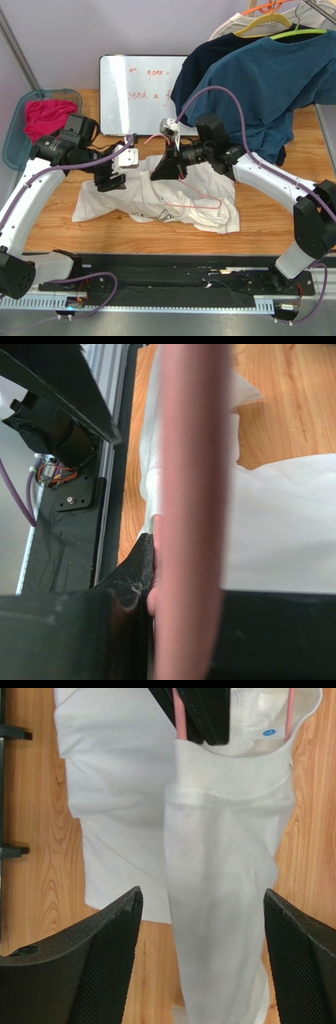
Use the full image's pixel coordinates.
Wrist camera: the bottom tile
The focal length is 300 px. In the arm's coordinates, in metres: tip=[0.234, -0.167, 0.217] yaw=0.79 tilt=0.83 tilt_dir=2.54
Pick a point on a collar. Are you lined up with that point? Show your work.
Collar: pixel (231, 779)
Where the gripper would land if lowered straight down: (202, 897)
Gap right in the picture ≈ 0.013 m
Gap up in the picture ≈ 0.057 m
Picture right, in the arm's axes = (cos(yaw), sin(yaw)) = (cos(0.79), sin(0.79)) = (0.704, 0.710)
Picture up, in the arm's axes = (-sin(yaw), cos(yaw)) = (-0.710, 0.704)
Move = gap right × picture right + gap up × picture up = 0.013 × (0.704, 0.710) + 0.057 × (-0.710, 0.704) = (-0.031, 0.049) m
New position = tip + move = (0.234, -0.167) + (-0.031, 0.049) = (0.203, -0.118) m
Length of the move = √((-0.031)² + 0.049²) = 0.058 m
Lined up (within 0.02 m)? 0.058 ≥ 0.02, so no
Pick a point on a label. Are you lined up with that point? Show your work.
Label: pixel (269, 733)
Where the gripper would land if lowered straight down: (202, 897)
Gap right in the picture ≈ 0.031 m
Gap up in the picture ≈ 0.085 m
Picture right, in the arm's axes = (cos(yaw), sin(yaw)) = (cos(0.79), sin(0.79)) = (0.704, 0.710)
Picture up, in the arm's axes = (-sin(yaw), cos(yaw)) = (-0.710, 0.704)
Move = gap right × picture right + gap up × picture up = 0.031 × (0.704, 0.710) + 0.085 × (-0.710, 0.704) = (-0.039, 0.082) m
New position = tip + move = (0.234, -0.167) + (-0.039, 0.082) = (0.195, -0.085) m
Length of the move = √((-0.039)² + 0.082²) = 0.091 m
Lined up (within 0.02 m)? 0.091 ≥ 0.02, so no
